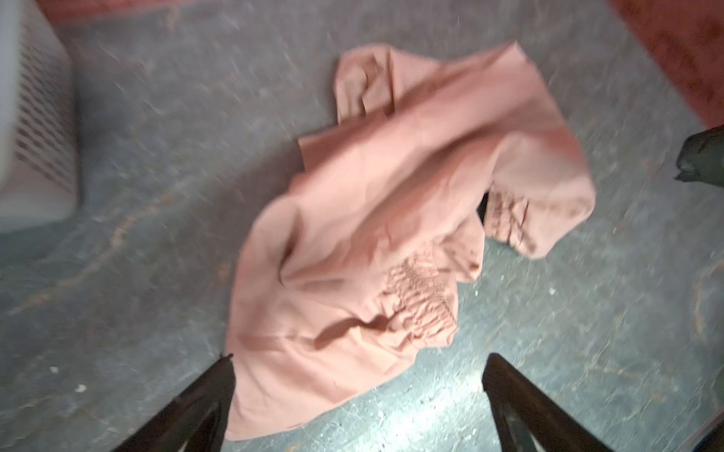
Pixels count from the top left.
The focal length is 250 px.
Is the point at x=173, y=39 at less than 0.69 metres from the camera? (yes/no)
yes
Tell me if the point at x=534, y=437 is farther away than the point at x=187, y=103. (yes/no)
no
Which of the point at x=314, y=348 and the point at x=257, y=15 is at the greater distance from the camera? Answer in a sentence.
Of the point at x=314, y=348 and the point at x=257, y=15, the more remote from the camera is the point at x=257, y=15.
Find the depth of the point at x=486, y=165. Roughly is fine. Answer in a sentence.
The range from the camera to the point at x=486, y=165 is 0.19 metres.
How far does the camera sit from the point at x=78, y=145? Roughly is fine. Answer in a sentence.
Seen from the camera, the point at x=78, y=145 lies at a depth of 0.28 metres.
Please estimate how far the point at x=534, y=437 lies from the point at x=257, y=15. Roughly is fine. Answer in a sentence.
The segment joining the point at x=534, y=437 and the point at x=257, y=15 has a length of 0.47 metres.
